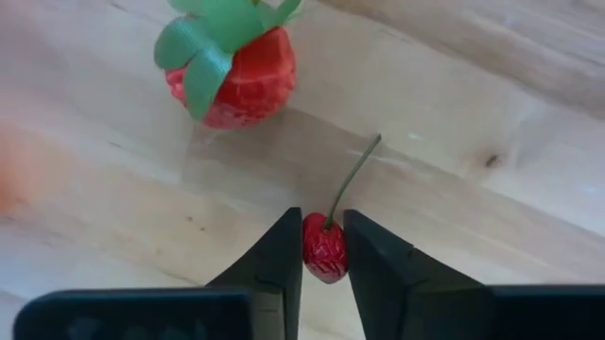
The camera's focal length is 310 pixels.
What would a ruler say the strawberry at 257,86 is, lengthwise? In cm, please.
Approximately 2.5 cm.
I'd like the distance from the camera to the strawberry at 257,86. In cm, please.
Approximately 6.8 cm.
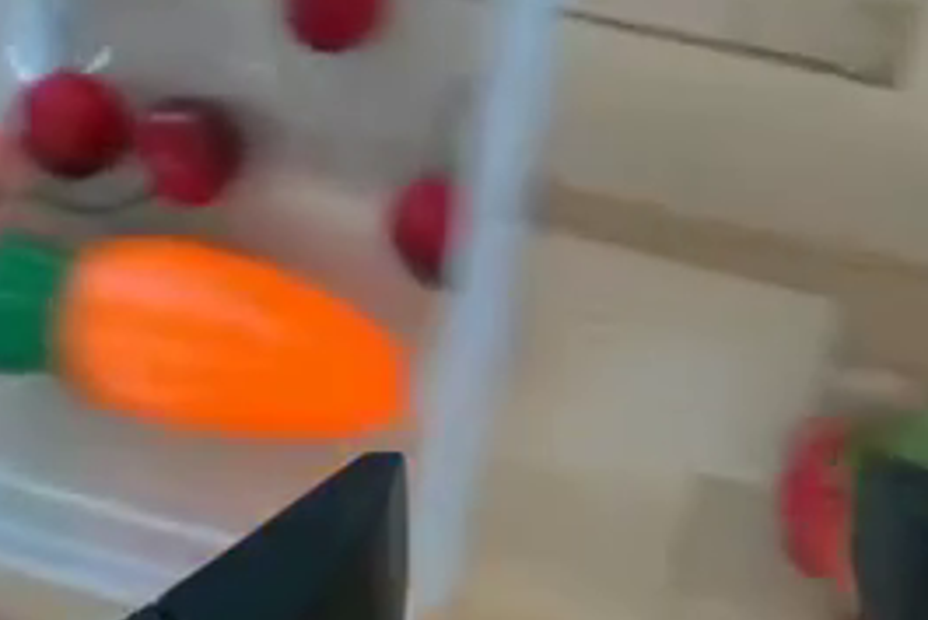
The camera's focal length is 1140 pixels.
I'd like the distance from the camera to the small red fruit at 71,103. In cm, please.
Approximately 23.7 cm.
